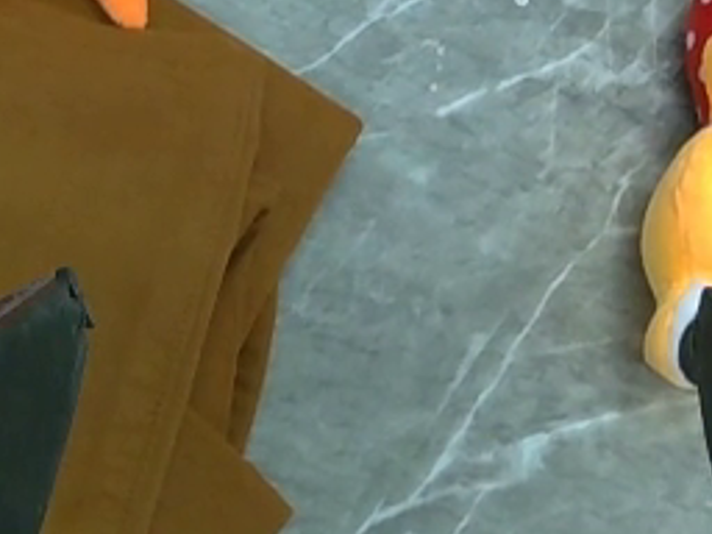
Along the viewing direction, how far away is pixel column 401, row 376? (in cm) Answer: About 39.0 cm.
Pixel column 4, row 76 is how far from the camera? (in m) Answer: Depth: 0.292 m.
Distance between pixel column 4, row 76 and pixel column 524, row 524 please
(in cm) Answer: Best guess: 23.5 cm.
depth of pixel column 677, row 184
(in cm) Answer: Pixel column 677, row 184 sits about 38.1 cm away.
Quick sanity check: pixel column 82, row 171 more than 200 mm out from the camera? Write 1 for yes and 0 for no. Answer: 1
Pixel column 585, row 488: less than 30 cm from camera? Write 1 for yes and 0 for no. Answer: 0
